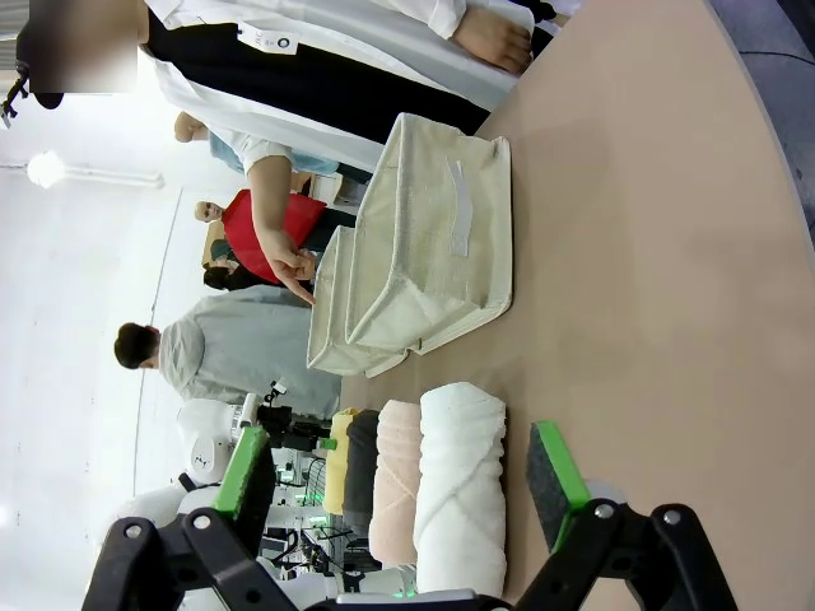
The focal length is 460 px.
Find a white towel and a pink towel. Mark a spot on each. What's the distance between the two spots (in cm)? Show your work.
White towel: at (460, 531), depth ≈ 37.8 cm
Pink towel: at (389, 535), depth ≈ 54.7 cm
Gap in the image plane ≈ 11.6 cm
Depth gap = 54.7 − 37.8 = 16.9 cm
Distance = √(gap in the image plane² + depth gap²) = √(11.6² + 16.9²) = 20.5 cm
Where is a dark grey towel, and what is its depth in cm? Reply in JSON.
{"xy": [358, 505], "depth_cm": 71.5}
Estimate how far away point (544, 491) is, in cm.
11.6
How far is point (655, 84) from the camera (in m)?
0.293
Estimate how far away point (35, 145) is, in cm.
347.4
